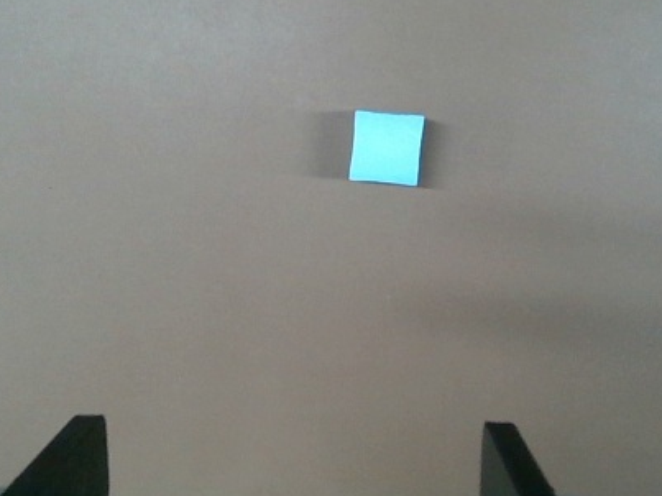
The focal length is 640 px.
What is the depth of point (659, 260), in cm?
61.2
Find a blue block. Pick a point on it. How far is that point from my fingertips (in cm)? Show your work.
Where the fingertips would meet: at (295, 458), depth: about 16.4 cm
Blue block: at (386, 140), depth: about 54.8 cm
Forward = object depth - fingertip depth = 54.8 - 16.4 = 38.4 cm
Right of the fingertips: about 5.5 cm
Down from the fingertips: about -12.8 cm
Distance = sqrt(forward^2 + right^2 + down^2) = sqrt(38.4^2 + 5.5^2 + (-12.8)^2) = 40.8 cm
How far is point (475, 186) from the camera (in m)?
0.61
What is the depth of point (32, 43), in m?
0.61
